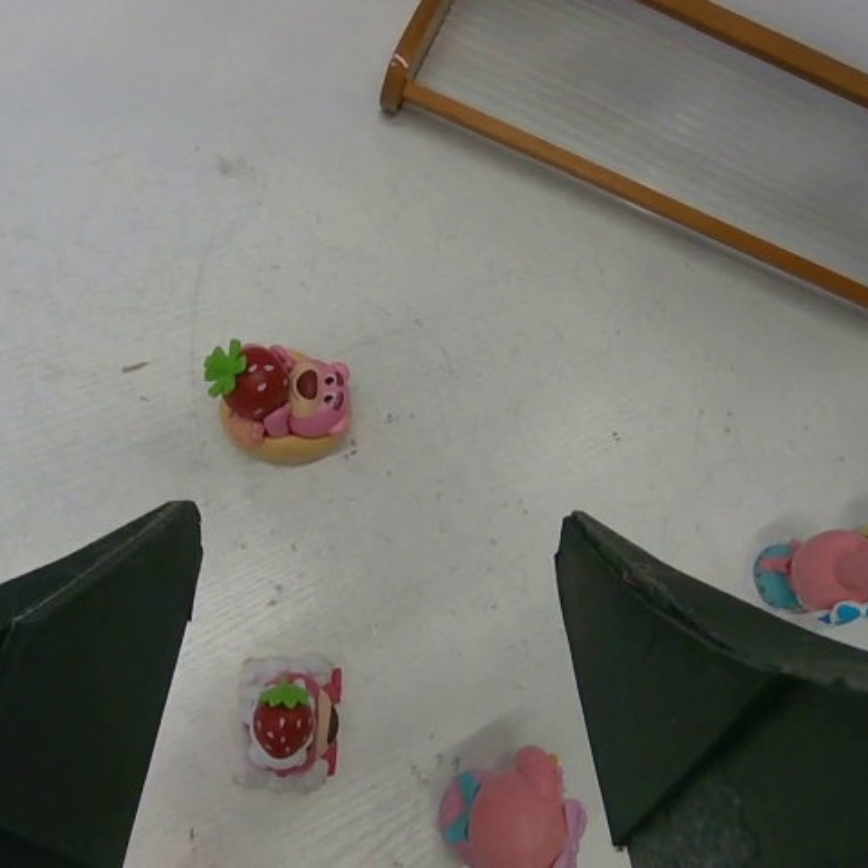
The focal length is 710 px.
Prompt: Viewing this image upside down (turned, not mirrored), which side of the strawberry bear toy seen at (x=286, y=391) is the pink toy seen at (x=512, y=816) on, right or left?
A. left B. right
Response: A

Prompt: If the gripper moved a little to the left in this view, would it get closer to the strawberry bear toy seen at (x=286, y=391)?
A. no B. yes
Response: B

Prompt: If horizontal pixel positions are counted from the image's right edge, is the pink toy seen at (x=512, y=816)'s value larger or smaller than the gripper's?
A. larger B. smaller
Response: B

